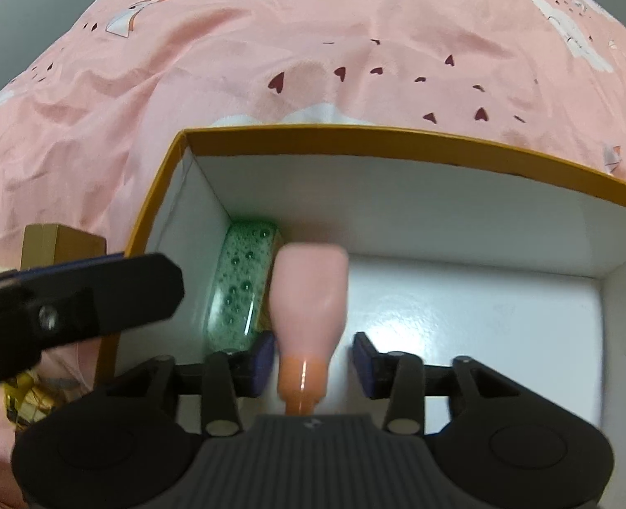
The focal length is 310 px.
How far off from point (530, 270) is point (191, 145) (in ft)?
0.757

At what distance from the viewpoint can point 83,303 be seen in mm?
55

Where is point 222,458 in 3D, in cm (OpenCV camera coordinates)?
(-1.7, 3.7, 4.6)

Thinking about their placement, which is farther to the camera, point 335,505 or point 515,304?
point 515,304

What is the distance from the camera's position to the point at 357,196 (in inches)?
5.70

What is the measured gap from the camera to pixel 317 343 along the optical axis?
0.131 metres

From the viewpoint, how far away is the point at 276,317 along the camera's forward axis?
139 mm

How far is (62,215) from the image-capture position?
0.631 ft

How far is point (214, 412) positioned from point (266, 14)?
34.5cm

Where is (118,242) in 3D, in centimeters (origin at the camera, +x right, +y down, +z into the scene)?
(-13.7, -0.9, 18.7)

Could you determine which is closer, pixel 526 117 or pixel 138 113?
pixel 526 117

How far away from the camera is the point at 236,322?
16.1cm

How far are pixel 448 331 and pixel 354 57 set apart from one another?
0.211 metres

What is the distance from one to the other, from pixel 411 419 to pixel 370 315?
0.134 m

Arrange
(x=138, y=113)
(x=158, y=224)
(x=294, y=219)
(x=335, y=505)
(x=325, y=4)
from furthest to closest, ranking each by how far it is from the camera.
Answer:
1. (x=325, y=4)
2. (x=138, y=113)
3. (x=294, y=219)
4. (x=158, y=224)
5. (x=335, y=505)

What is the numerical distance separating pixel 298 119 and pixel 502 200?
132 millimetres

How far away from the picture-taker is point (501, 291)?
0.188 m

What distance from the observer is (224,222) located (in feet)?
0.569

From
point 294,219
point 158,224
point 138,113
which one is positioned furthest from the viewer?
point 138,113

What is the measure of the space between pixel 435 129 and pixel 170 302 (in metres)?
0.185

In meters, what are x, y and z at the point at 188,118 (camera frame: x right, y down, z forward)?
(-0.086, -0.095, 0.188)

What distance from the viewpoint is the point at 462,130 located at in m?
0.175

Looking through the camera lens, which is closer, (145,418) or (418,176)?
(145,418)
